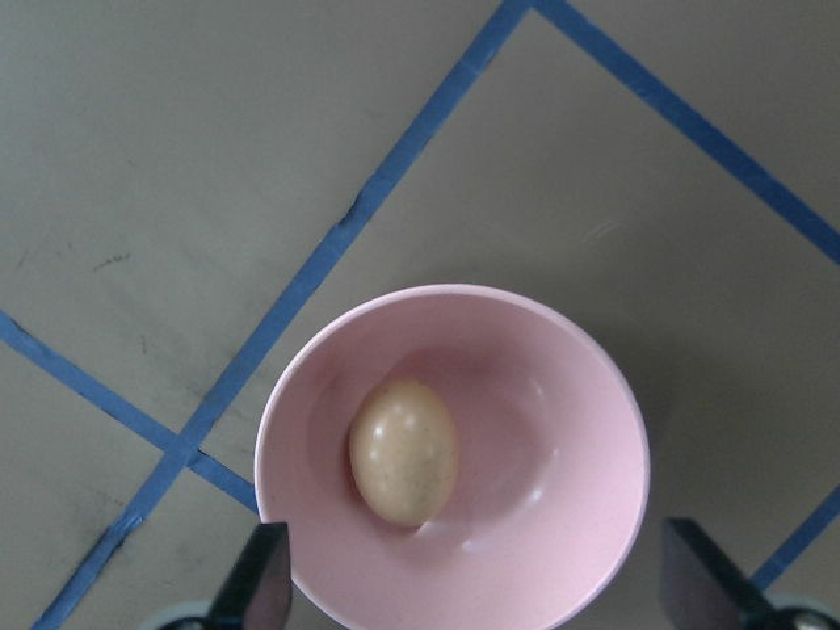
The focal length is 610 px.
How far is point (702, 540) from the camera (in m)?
0.13
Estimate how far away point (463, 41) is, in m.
0.24
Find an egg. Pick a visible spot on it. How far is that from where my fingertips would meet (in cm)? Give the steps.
Where the fingertips would meet: pixel (470, 535), depth ≈ 16.0 cm
Egg: pixel (403, 450), depth ≈ 23.8 cm
Forward = object depth - fingertip depth = 23.8 - 16.0 = 7.8 cm
Right of the fingertips ≈ -2.1 cm
Down from the fingertips ≈ -0.5 cm
Total distance = √(forward² + right² + down²) = √(7.8² + (-2.1)² + (-0.5)²) = 8.1 cm
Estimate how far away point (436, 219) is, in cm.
25.3
